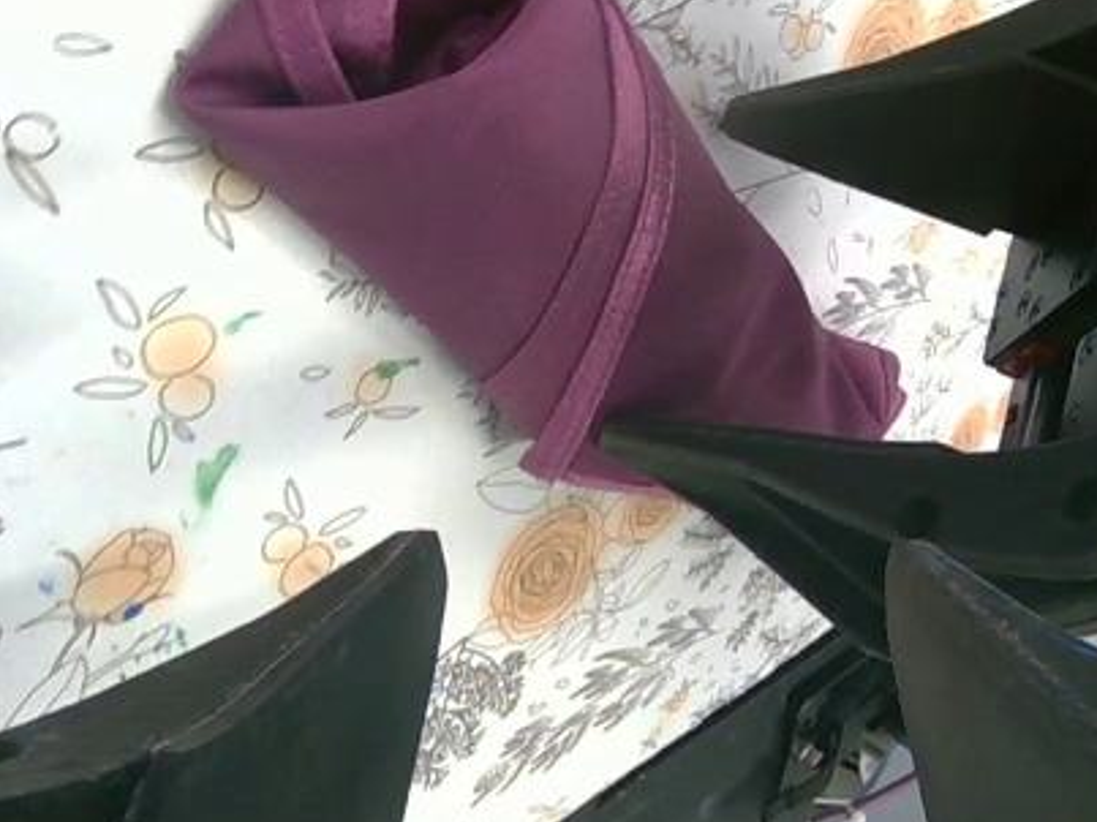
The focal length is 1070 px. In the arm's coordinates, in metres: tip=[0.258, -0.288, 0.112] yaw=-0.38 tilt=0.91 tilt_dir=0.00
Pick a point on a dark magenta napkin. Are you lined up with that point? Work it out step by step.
Dark magenta napkin: pixel (428, 74)
Going straight down, the gripper lands at: (287, 354)
Offset right in the picture ~ 0.027 m
Offset up in the picture ~ 0.049 m
Picture right, in the arm's axes = (cos(yaw), sin(yaw)) = (cos(-0.38), sin(-0.38)) = (0.929, -0.371)
Picture up, in the arm's axes = (-sin(yaw), cos(yaw)) = (0.371, 0.929)
Move = offset right * picture right + offset up * picture up = 0.027 * (0.929, -0.371) + 0.049 * (0.371, 0.929) = (0.043, 0.036) m
Goal = tip + move = (0.258, -0.288) + (0.043, 0.036) = (0.301, -0.252) m
Length of the move = sqrt(0.043**2 + 0.036**2) = 0.056 m
Lined up (within 0.02 m)? 0.056 >= 0.02, so no
